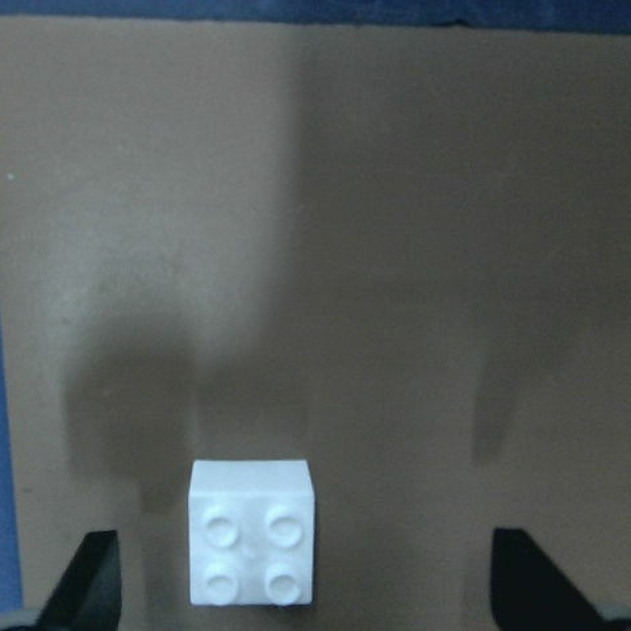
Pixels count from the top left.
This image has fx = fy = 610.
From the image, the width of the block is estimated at 3.3 centimeters.
